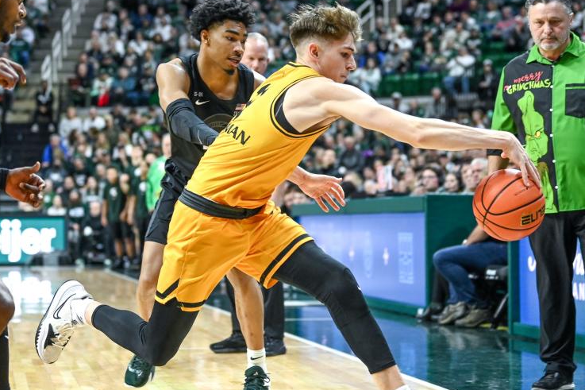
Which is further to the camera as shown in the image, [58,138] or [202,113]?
[58,138]

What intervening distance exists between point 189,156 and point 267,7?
60.4 ft

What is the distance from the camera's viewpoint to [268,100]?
148 inches

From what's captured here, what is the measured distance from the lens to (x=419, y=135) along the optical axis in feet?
11.1

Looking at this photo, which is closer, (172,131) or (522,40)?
(172,131)

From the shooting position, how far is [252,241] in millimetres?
4032

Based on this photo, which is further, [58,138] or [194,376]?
[58,138]

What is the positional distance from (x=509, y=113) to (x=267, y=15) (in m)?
18.2

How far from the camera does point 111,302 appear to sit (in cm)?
993

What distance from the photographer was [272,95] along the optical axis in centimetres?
374

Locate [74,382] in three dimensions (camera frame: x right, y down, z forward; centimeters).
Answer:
(-125, 107, 534)

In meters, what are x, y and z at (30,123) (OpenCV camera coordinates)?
(-5.84, -1.59, 20.76)

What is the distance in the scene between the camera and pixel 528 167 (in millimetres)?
3517

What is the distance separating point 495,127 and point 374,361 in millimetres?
1921

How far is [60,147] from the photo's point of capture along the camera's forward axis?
1922 centimetres

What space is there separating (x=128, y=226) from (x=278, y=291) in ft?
34.2

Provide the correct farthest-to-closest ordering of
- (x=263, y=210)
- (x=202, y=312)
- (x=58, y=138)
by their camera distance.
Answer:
(x=58, y=138)
(x=202, y=312)
(x=263, y=210)

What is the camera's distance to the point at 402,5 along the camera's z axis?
23044 millimetres

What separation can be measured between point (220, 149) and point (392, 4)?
20.1 m

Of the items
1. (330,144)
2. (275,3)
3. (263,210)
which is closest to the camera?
(263,210)

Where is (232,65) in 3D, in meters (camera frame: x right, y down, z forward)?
(-0.32, -0.70, 5.00)

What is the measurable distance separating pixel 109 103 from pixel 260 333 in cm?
1631

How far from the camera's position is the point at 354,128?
1695cm
